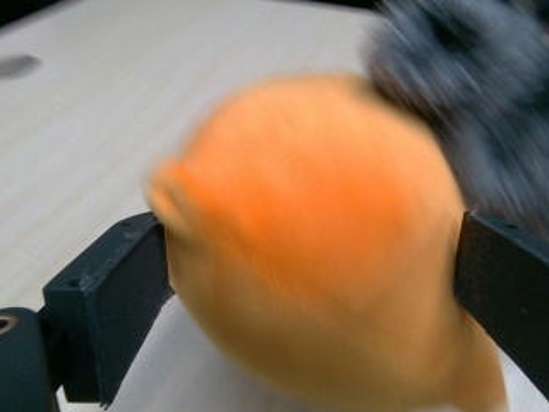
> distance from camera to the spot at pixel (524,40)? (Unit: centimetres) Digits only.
11.8
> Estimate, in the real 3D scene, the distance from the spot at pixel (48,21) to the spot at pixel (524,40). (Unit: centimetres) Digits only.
50.3
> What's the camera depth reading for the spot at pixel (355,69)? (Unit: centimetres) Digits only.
33.1
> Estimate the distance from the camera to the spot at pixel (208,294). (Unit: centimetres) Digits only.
9.2
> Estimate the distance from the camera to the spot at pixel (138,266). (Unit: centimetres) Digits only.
7.9
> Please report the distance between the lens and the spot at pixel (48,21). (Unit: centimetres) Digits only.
44.1
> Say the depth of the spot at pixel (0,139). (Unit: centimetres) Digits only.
28.5
